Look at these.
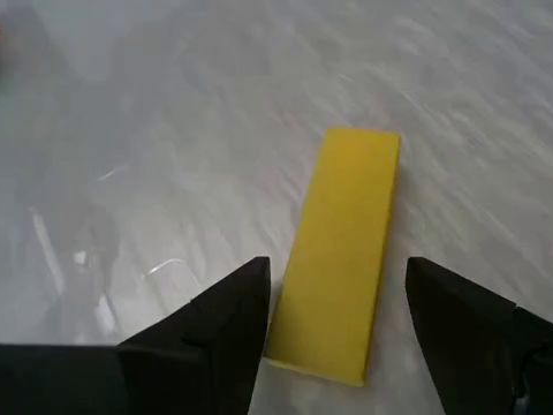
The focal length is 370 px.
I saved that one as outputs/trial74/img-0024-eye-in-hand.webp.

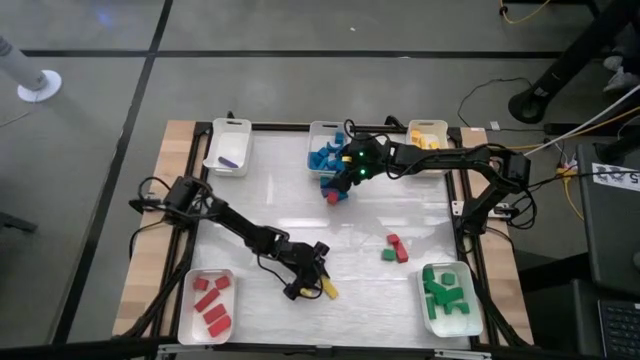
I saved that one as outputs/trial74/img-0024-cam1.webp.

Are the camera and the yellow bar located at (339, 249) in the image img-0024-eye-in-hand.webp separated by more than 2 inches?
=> Yes.
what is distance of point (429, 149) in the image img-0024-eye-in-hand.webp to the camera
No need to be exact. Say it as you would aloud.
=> Five inches.
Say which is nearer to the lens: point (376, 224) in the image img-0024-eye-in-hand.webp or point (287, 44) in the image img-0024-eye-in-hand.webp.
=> Point (376, 224) in the image img-0024-eye-in-hand.webp.
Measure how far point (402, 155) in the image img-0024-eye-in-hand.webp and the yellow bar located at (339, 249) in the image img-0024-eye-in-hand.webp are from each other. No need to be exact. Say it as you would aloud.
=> Two inches.
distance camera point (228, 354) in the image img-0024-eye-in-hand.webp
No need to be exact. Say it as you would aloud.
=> Three inches.
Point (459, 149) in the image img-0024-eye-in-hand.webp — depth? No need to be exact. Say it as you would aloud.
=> Five inches.
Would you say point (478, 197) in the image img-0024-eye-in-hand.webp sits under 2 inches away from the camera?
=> No.
